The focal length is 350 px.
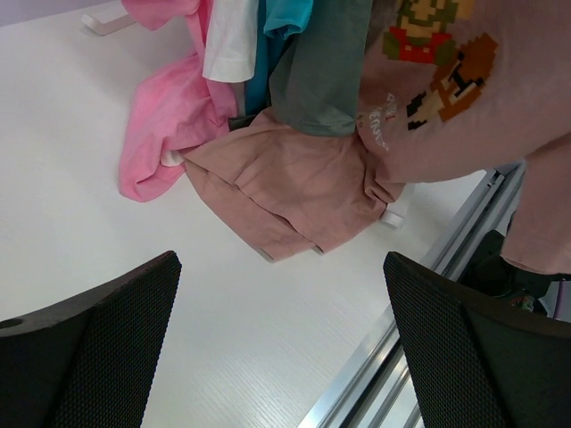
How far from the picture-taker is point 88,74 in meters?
0.521

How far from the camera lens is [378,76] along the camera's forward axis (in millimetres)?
388

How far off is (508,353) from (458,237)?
19.69 inches

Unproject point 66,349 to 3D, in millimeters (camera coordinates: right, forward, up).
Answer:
(-48, 74, -29)

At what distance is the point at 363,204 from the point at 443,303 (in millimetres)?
412

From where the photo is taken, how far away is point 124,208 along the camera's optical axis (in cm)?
42.0

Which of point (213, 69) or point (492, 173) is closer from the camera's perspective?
point (213, 69)

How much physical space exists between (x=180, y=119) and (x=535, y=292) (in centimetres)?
46.9

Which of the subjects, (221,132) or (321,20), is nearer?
(321,20)

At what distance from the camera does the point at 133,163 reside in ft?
1.379

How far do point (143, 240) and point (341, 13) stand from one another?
0.312 meters

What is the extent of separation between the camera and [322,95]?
0.334 m

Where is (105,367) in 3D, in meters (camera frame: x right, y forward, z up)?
(-0.048, 0.091, -0.040)

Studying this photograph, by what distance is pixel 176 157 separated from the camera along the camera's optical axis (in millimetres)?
460

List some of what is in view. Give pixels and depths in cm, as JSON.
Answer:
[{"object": "brighter pink shirt", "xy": [169, 116], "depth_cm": 42.9}, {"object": "table", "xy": [71, 205], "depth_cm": 40.7}, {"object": "t-shirt", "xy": [299, 187], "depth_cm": 49.9}]

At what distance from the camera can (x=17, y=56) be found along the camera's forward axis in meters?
0.507

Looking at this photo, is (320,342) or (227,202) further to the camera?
(227,202)

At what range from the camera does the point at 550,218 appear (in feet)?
0.949
